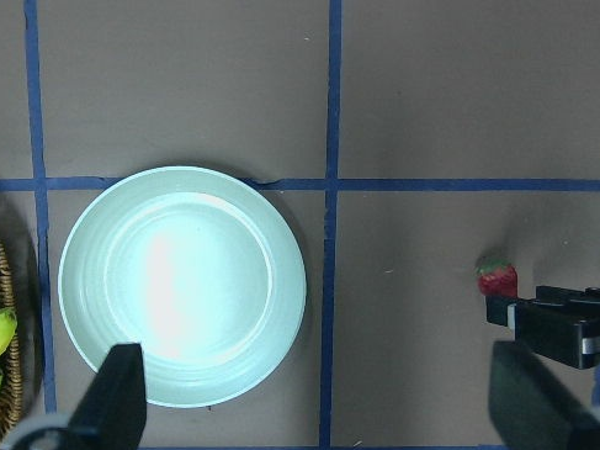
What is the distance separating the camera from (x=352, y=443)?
1.685ft

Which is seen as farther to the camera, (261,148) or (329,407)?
(329,407)

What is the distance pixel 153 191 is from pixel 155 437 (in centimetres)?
21.8

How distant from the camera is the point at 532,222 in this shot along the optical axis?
1.599 feet

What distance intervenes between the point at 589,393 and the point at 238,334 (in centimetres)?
31.1

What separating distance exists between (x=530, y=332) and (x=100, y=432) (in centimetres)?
32.5

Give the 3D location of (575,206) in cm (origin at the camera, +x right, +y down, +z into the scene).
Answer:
(22.8, -1.5, 48.7)

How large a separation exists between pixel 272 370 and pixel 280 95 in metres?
0.221

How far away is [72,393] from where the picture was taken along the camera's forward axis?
19.29 inches

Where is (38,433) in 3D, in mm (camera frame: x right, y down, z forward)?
(-45, 36, 98)

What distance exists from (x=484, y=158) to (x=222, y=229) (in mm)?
221

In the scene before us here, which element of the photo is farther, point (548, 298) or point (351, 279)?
point (351, 279)

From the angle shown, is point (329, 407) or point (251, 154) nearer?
point (251, 154)

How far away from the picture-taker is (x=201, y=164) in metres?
0.463

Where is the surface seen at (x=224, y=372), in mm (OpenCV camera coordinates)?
(-63, 123, 479)

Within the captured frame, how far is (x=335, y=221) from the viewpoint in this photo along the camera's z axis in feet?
1.566

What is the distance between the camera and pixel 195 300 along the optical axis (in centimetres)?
47.4

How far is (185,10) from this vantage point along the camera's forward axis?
442 millimetres

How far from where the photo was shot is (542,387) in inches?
4.69

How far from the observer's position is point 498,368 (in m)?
0.137

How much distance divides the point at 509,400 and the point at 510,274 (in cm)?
36.1
